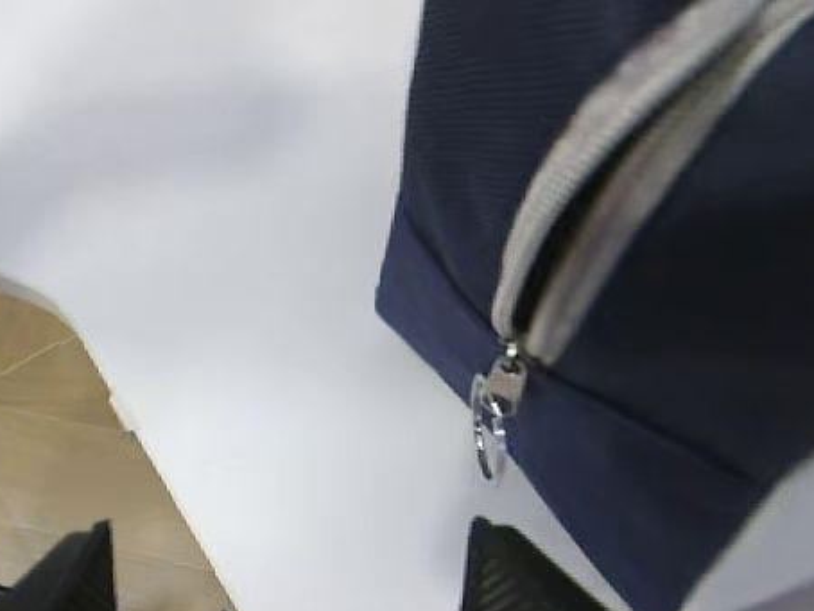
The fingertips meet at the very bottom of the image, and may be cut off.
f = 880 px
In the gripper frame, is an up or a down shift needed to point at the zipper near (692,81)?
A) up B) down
A
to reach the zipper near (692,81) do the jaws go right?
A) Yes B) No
A
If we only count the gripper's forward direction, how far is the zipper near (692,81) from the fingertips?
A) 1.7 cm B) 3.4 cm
B
